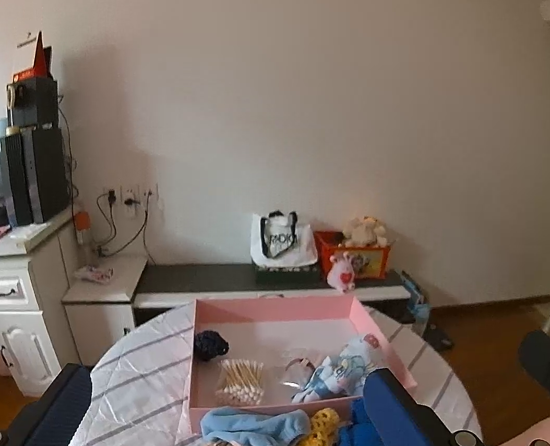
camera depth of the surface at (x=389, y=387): 0.09 meters
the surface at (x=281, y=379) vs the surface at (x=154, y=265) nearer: the surface at (x=281, y=379)
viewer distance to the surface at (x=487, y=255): 1.99 meters
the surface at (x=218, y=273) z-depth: 1.51 meters
